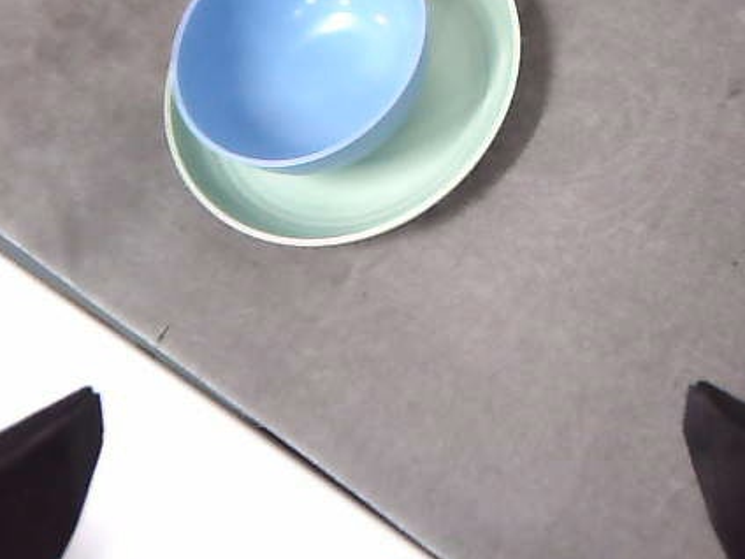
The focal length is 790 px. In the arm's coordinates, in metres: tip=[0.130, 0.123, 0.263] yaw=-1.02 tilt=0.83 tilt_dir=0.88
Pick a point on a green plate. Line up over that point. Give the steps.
Green plate: pixel (341, 204)
Going straight down, the gripper lands at: (586, 504)
Error right in the image ≈ -0.110 m
Error up in the image ≈ 0.147 m
Image right, in the arm's axes = (cos(yaw), sin(yaw)) = (cos(-1.02), sin(-1.02)) = (0.523, -0.852)
Image up, in the arm's axes = (-sin(yaw), cos(yaw)) = (0.852, 0.523)
Move = error right × image right + error up × image up = -0.110 × (0.523, -0.852) + 0.147 × (0.852, 0.523) = (0.068, 0.171) m
Goal = tip + move = (0.130, 0.123) + (0.068, 0.171) = (0.198, 0.294) m
Distance to move = √(0.068² + 0.171²) = 0.184 m
Lined up before the move (within 0.02 m)? 0.184 ≥ 0.02, so no
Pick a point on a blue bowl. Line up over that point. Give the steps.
Blue bowl: pixel (296, 72)
Going straight down, the gripper lands at: (586, 504)
Error right in the image ≈ -0.134 m
Error up in the image ≈ 0.225 m
Image right, in the arm's axes = (cos(yaw), sin(yaw)) = (cos(-1.02), sin(-1.02)) = (0.523, -0.852)
Image up, in the arm's axes = (-sin(yaw), cos(yaw)) = (0.852, 0.523)
Move = error right × image right + error up × image up = -0.134 × (0.523, -0.852) + 0.225 × (0.852, 0.523) = (0.122, 0.232) m
Goal = tip + move = (0.130, 0.123) + (0.122, 0.232) = (0.252, 0.355) m
Distance to move = √(0.122² + 0.232²) = 0.262 m
Lined up before the move (within 0.02 m)? 0.262 ≥ 0.02, so no
